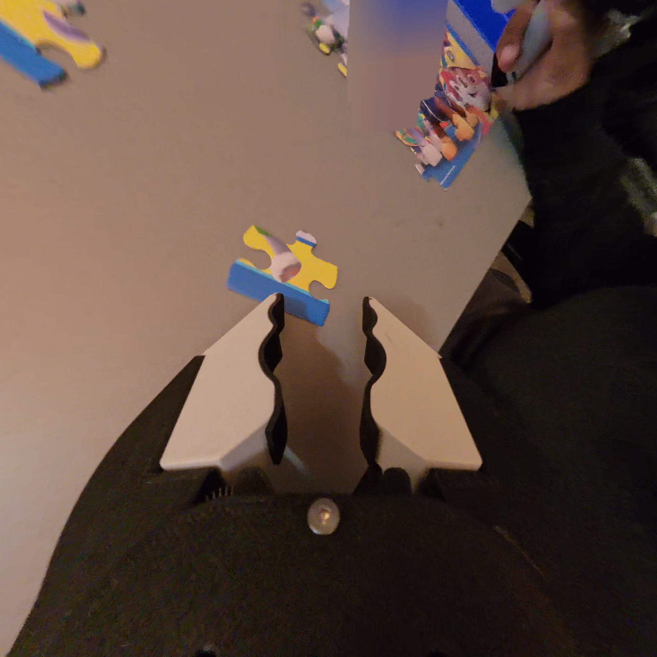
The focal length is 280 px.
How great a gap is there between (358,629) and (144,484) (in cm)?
4.8

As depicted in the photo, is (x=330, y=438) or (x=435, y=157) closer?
(x=330, y=438)

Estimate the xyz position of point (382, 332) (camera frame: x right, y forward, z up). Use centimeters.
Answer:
(2.1, 10.7, -0.2)

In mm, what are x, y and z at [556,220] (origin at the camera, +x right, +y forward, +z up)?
(269, 325, 128)

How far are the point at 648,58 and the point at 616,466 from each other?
0.384m

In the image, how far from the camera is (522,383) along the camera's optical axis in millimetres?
221

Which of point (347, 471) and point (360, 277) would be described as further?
point (360, 277)

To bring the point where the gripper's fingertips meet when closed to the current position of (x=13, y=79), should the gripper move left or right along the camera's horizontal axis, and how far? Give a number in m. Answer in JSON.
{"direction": "left", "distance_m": 0.147}

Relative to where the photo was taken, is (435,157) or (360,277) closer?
(360,277)

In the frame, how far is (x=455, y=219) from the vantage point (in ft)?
0.822

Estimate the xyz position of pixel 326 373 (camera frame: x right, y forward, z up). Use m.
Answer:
(-0.001, 0.164, -0.027)

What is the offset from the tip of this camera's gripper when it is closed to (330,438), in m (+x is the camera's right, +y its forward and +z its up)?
(0.001, 0.004, -0.077)

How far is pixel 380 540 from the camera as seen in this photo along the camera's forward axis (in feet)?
0.155

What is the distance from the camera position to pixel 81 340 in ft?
0.392

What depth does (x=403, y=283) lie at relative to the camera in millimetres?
207

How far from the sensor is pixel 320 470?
15.0cm

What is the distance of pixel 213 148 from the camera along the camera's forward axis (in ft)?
0.542

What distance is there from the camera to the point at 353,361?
174 mm

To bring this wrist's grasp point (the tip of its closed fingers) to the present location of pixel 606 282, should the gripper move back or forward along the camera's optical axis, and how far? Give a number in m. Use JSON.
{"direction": "forward", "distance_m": 0.170}

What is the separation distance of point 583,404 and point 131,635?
261 mm

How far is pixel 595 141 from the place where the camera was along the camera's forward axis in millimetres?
277

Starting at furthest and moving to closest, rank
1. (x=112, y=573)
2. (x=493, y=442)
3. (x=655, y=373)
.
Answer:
(x=655, y=373) > (x=493, y=442) > (x=112, y=573)

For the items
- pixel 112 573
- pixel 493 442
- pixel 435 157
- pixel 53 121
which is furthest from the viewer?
pixel 435 157

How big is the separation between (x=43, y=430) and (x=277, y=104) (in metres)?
0.227

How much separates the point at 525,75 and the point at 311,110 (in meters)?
0.244

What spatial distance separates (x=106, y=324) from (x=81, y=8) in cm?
17.7

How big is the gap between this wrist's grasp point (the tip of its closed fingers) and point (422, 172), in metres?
0.175
